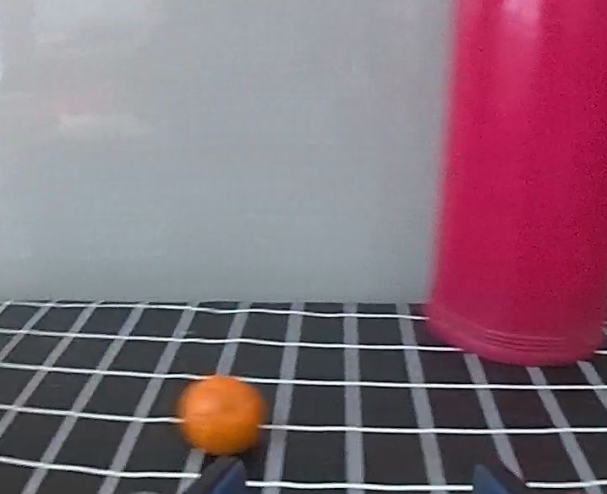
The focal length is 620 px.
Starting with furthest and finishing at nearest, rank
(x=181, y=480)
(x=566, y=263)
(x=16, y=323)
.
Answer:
(x=16, y=323) → (x=566, y=263) → (x=181, y=480)

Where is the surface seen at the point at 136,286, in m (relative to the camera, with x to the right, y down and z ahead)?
(-0.135, 0.030, 0.497)

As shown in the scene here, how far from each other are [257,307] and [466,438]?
19.8 centimetres

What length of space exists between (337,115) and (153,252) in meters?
0.177

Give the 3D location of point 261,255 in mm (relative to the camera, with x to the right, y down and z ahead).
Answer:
(-32, 7, 487)

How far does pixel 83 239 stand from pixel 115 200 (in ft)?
0.142

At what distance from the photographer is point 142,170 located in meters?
0.471

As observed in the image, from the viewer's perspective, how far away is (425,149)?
1.508ft

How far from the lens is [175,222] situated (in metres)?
0.482

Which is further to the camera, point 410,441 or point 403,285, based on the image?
point 403,285

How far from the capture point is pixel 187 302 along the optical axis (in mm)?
464

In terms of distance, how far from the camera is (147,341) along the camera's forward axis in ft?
1.329

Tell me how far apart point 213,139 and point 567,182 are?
0.253 metres

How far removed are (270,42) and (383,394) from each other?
0.260 meters

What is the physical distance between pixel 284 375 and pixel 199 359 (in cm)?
5.6

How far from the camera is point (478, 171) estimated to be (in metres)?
0.377

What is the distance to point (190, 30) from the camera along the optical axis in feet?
1.444

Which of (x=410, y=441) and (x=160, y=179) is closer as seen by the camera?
(x=410, y=441)

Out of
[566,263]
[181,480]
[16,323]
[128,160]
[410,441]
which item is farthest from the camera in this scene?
[128,160]

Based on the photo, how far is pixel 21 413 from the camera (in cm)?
32.2

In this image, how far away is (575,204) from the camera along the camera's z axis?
35.4 cm

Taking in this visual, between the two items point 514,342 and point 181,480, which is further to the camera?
point 514,342

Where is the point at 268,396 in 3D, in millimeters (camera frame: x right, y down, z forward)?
(-20, 83, 346)
